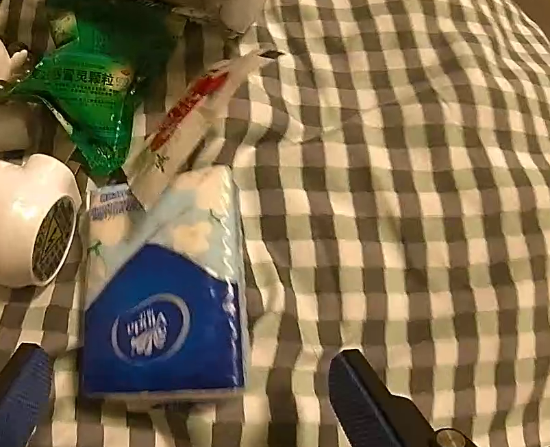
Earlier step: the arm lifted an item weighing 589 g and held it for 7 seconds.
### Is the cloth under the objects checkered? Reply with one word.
Yes

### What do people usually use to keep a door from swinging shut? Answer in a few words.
A doorstop

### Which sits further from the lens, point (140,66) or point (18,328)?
Point (140,66).

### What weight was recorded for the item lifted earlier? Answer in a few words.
589 g

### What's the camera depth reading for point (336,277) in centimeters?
14.5cm.

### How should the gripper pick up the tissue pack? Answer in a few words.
Gently, by its two sides

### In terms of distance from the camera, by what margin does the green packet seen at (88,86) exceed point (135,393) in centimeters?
3.1cm.

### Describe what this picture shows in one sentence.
A blue pack of tissues, a shiny green packet, a narrow wrapper with red markings and a rounded white object lie on a checkered cloth, with gripper fingers at the bottom edge.

